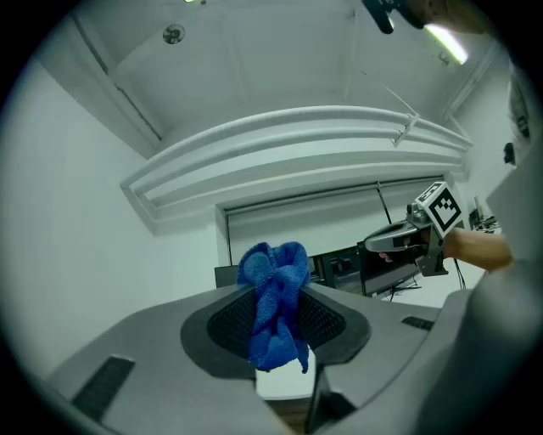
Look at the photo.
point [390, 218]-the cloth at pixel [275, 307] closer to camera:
cloth at pixel [275, 307]
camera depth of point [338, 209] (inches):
48.4
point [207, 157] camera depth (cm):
89.2
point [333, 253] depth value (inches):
45.3
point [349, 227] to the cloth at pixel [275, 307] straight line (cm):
131.4
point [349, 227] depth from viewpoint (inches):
46.0
